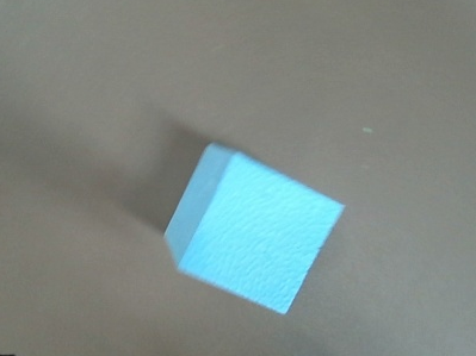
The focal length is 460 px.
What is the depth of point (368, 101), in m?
0.272
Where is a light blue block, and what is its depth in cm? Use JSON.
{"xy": [248, 228], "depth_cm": 21.1}
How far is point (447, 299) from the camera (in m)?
0.306
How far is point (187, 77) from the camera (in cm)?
25.6
